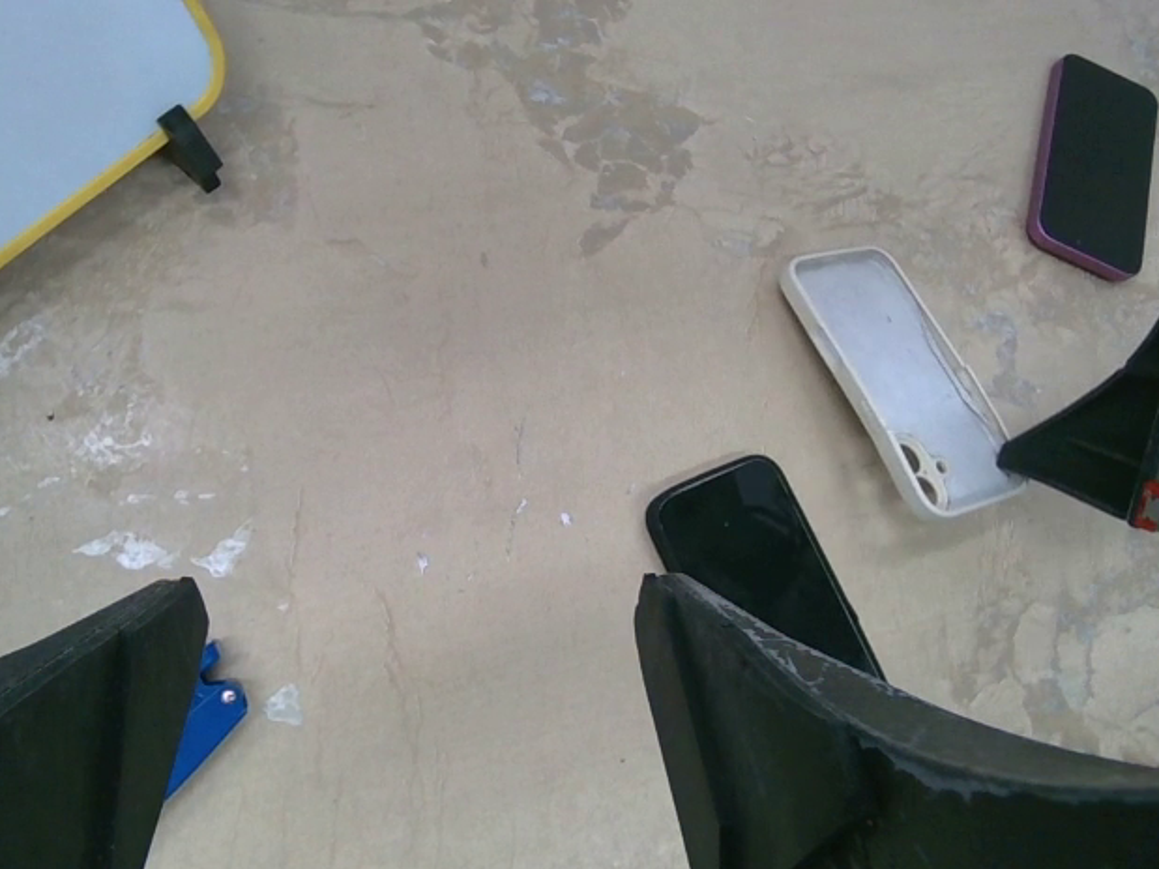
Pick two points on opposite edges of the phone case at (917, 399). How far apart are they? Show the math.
Actual size ≈ 15.4 cm
Edges: (831, 252), (979, 506)
Apparent size = √((979 - 831)² + (506 - 252)²) = 294 px
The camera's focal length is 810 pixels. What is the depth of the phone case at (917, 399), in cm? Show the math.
Distance from the camera = focal length × actual size / apparent size = 810 × 15.4 / 294 = 42.4 cm
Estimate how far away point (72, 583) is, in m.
0.34
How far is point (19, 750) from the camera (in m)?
0.09
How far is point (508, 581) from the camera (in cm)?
36.9
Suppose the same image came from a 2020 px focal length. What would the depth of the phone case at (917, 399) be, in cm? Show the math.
Distance from the camera = focal length × actual size / apparent size = 2020 × 15.4 / 294 = 105.8 cm
